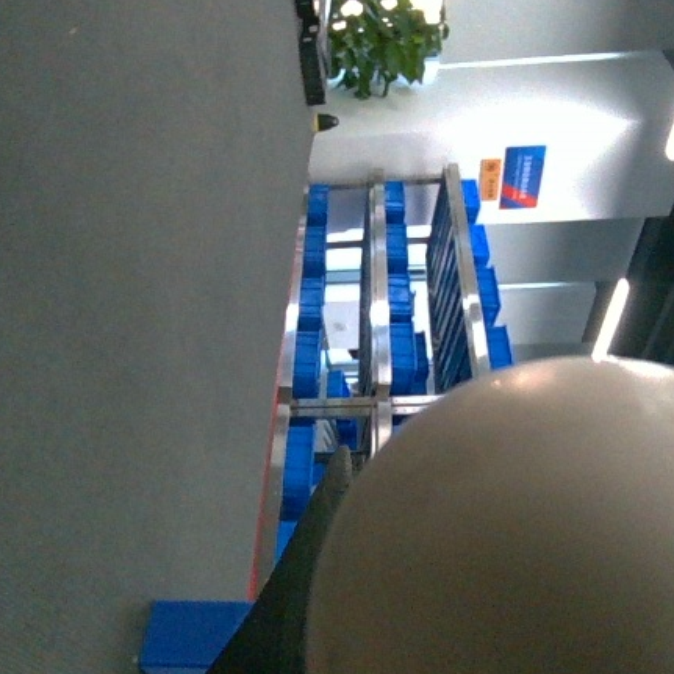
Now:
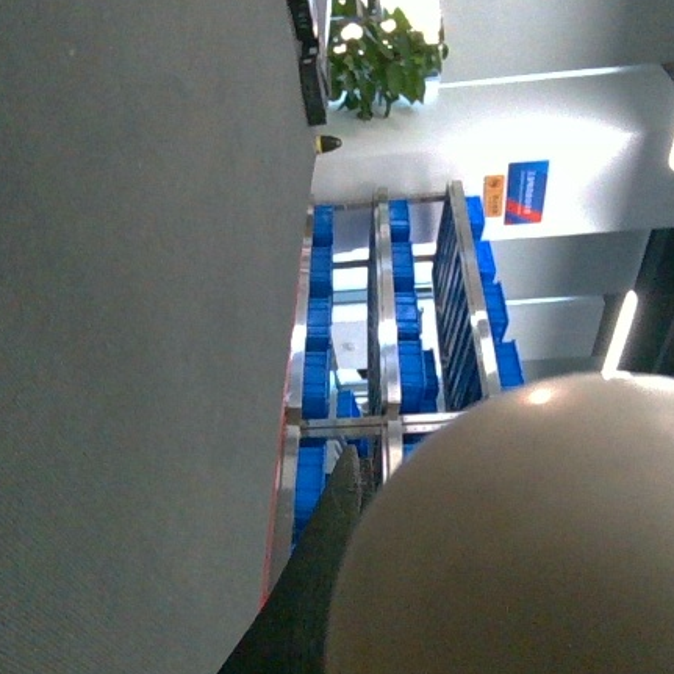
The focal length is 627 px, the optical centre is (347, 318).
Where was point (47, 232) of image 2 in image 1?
[46, 216]
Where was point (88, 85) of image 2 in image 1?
[88, 65]
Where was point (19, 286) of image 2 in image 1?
[18, 271]
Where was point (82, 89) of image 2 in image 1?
[82, 70]
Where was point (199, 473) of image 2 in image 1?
[192, 455]
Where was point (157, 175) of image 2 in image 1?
[155, 157]
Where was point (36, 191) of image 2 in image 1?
[36, 174]
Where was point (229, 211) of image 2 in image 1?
[226, 193]
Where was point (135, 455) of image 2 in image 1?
[130, 439]
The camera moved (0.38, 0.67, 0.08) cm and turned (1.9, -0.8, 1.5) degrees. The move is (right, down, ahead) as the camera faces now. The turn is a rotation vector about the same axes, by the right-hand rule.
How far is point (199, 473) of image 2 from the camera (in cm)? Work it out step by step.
Match in image 1: (192, 455)
Lens distortion: small
Corrected for the turn = (192, 455) rotated by (-1.9, 0.8, -1.5) degrees = (204, 480)
Disparity in y = 480 - 473 = 7 px, too small to triangulate
Depth by eye ~ 52.5 cm
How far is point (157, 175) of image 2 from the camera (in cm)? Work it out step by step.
Match in image 1: (155, 157)
Lens distortion: small
Corrected for the turn = (155, 157) rotated by (-1.9, 0.8, -1.5) degrees = (162, 184)
Disparity in y = 184 - 175 = 9 px, too small to triangulate
Depth by eye ~ 48.3 cm
